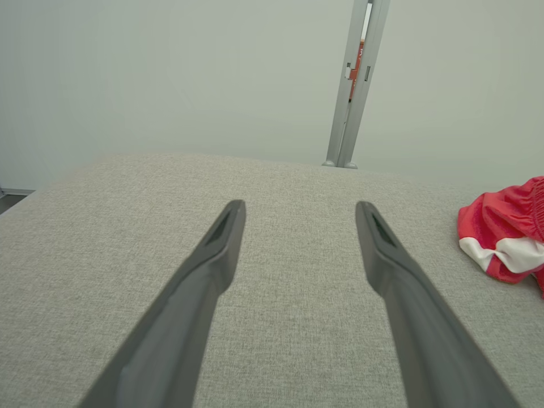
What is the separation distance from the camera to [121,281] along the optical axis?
0.233 m

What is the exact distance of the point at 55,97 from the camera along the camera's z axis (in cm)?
72.0

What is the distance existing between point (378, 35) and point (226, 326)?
68.4 centimetres

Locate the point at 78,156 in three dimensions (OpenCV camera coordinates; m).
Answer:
(-0.551, -0.137, 0.809)

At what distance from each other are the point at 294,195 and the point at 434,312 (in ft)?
0.969

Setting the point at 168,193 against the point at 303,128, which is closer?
the point at 168,193

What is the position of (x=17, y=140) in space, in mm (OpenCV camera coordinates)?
(-714, -179, 789)

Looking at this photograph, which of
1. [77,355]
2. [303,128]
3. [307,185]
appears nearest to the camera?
[77,355]

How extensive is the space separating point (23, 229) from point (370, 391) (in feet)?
1.148

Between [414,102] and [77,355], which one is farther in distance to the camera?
[414,102]

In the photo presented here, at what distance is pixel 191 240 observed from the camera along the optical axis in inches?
10.76

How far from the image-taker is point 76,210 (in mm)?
315

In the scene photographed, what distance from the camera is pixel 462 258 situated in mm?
270

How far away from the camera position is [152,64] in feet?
2.193

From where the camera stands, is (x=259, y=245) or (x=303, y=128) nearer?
(x=259, y=245)

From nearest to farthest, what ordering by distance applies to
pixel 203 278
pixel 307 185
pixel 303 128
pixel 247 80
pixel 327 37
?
pixel 203 278 → pixel 307 185 → pixel 327 37 → pixel 247 80 → pixel 303 128

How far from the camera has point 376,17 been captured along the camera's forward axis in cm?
58.7

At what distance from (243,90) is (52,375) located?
65.2 cm

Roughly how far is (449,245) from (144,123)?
751 mm

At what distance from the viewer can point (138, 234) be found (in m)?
0.280

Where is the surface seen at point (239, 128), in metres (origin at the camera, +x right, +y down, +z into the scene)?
(-0.086, -0.203, 0.745)

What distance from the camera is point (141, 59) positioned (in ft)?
2.175

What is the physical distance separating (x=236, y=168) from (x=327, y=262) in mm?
222
